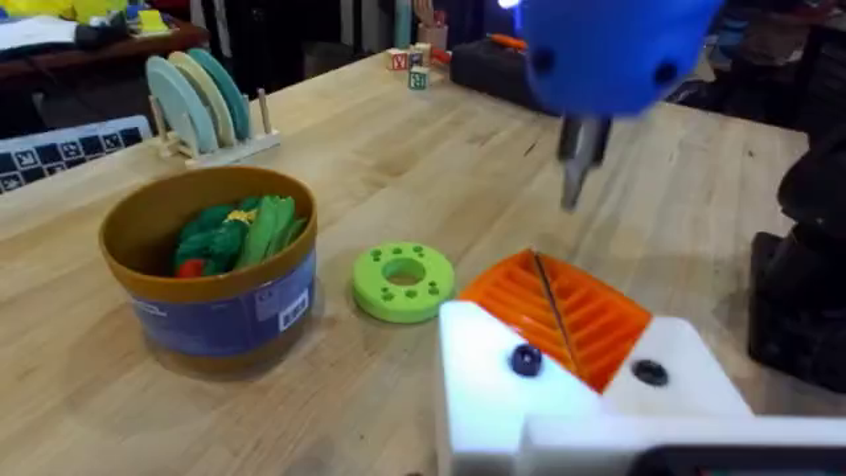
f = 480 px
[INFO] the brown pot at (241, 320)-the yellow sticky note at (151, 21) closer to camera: the brown pot
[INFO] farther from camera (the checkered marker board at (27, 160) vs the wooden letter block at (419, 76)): the checkered marker board
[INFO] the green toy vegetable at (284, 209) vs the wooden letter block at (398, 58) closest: the green toy vegetable
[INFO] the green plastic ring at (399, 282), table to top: 2.1 centimetres
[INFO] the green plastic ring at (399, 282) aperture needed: 8.3 centimetres
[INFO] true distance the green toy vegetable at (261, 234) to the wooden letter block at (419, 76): 57.9 centimetres
